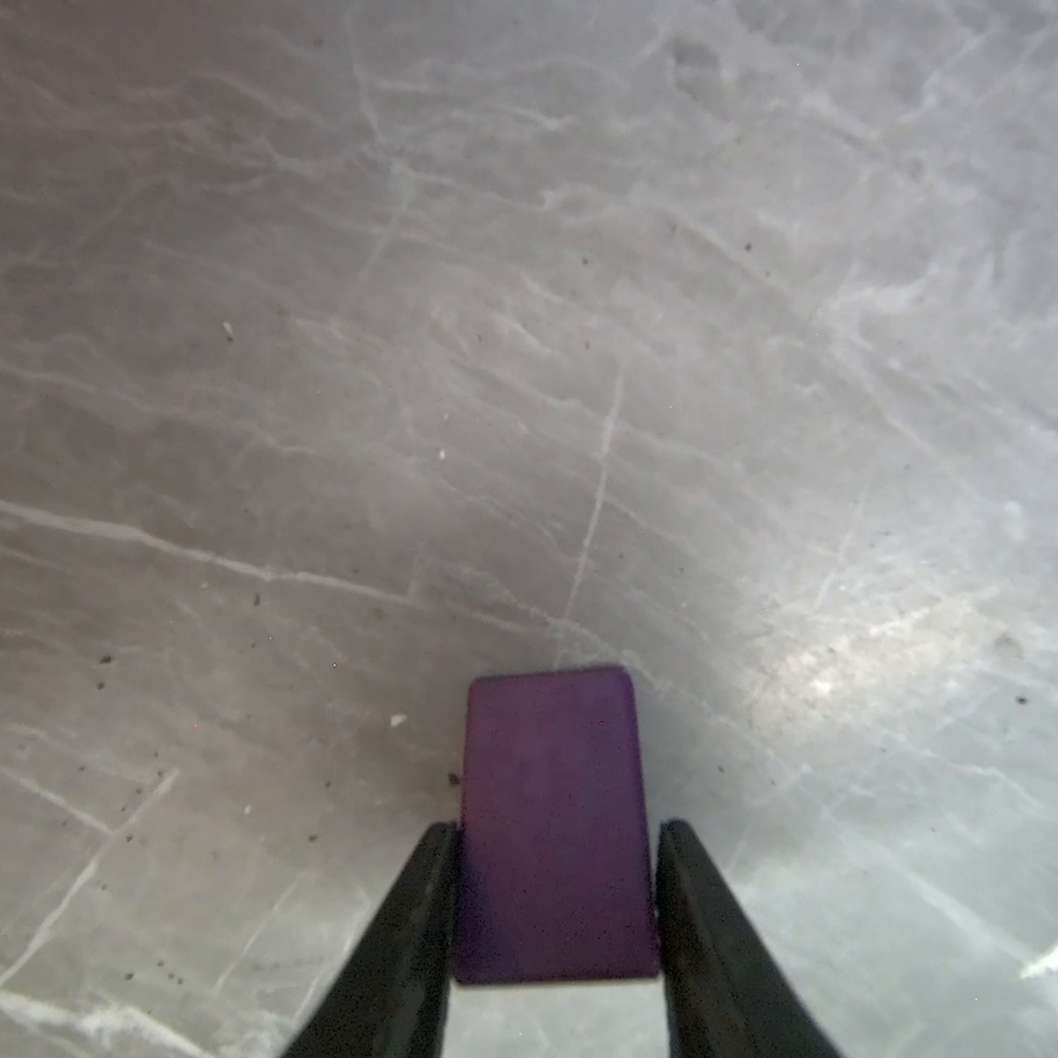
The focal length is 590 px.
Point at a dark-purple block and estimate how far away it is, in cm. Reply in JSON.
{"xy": [554, 883], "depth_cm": 8.7}
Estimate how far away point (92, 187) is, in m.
0.098
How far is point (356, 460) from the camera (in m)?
0.102
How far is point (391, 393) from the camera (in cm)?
10.0
